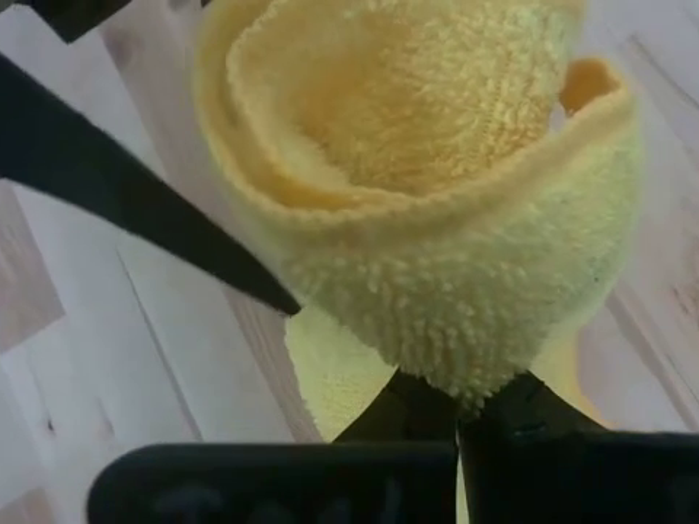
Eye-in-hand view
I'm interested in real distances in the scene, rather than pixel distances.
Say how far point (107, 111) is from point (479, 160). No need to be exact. Approx. 26 cm.
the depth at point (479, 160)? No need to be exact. Approx. 8 cm.
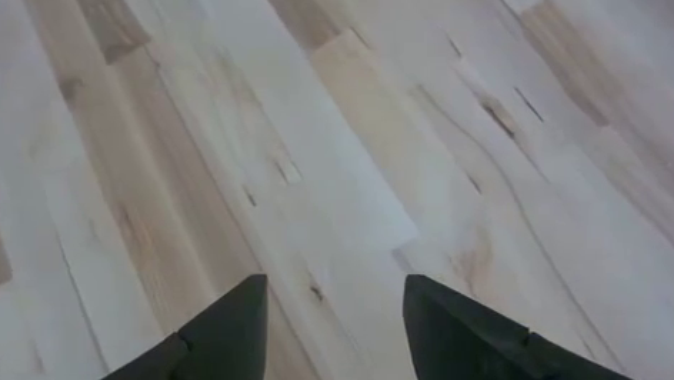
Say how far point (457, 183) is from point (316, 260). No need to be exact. Approx. 10 cm.
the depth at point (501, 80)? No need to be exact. Approx. 31 cm.
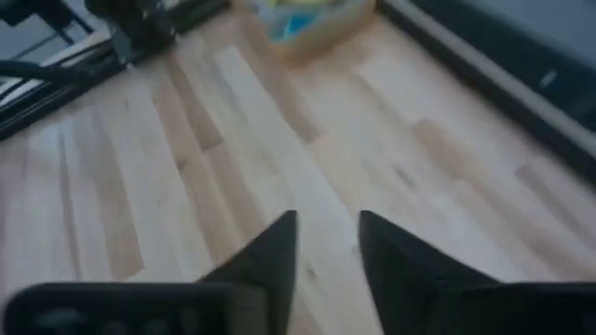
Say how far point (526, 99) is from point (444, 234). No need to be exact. Approx. 19 cm.
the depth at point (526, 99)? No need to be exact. Approx. 35 cm.
